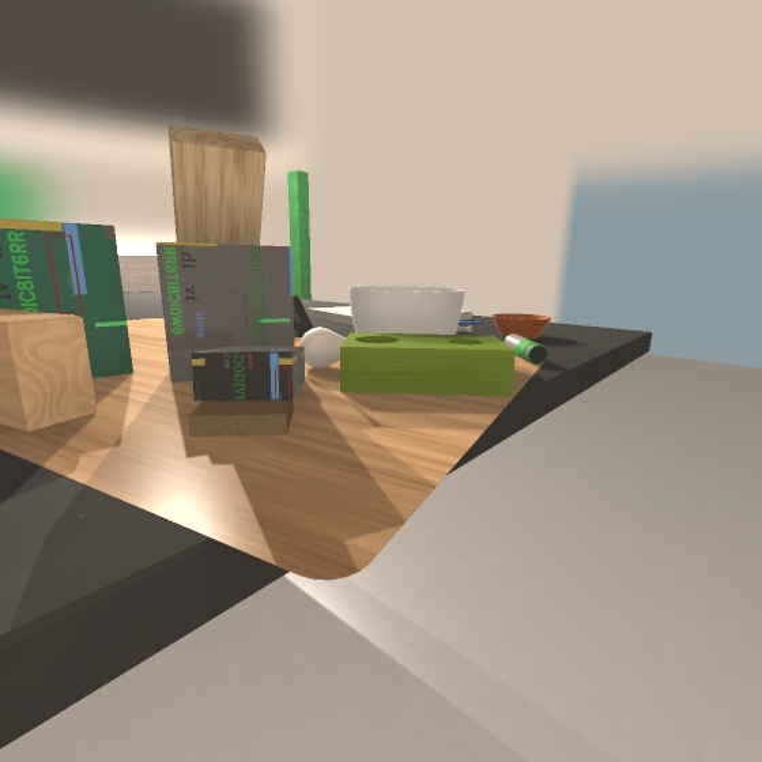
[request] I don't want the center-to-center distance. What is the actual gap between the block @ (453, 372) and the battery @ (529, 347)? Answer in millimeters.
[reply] 55
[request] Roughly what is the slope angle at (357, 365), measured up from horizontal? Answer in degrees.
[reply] 90
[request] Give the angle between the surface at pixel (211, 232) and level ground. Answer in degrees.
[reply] 58
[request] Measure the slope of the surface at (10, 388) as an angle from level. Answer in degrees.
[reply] 90
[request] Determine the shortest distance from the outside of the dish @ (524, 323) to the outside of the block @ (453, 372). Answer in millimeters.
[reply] 189
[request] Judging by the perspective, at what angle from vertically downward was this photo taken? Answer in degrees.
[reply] 75
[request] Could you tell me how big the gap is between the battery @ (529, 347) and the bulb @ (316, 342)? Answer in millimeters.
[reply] 146
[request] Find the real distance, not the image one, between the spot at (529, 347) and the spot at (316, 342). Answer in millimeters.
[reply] 190
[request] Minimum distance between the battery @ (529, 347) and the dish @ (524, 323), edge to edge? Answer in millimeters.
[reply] 76
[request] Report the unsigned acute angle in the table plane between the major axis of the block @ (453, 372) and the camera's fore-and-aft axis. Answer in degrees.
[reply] 88
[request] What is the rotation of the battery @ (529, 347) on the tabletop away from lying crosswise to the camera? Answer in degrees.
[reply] 86
